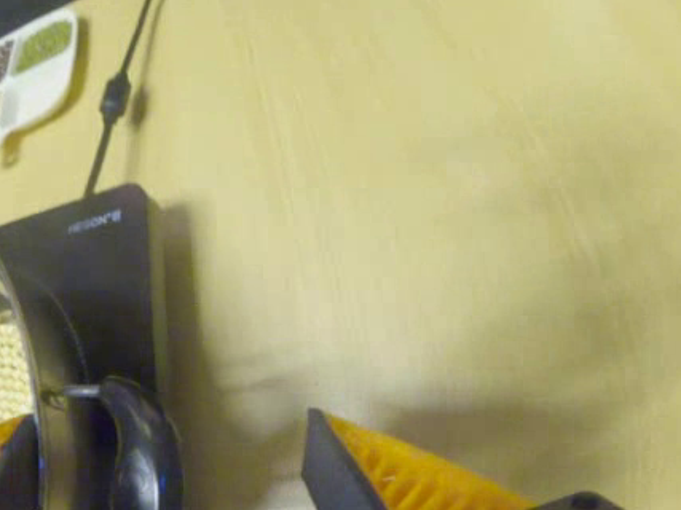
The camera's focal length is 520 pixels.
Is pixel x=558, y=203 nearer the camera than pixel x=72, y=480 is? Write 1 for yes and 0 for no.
0
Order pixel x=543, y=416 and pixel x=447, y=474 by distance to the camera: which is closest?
pixel x=447, y=474
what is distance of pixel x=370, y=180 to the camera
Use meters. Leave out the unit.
0.247
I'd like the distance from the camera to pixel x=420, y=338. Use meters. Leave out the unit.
0.211
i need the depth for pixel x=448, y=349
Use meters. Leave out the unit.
0.206
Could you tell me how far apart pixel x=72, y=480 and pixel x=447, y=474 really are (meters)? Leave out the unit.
0.103
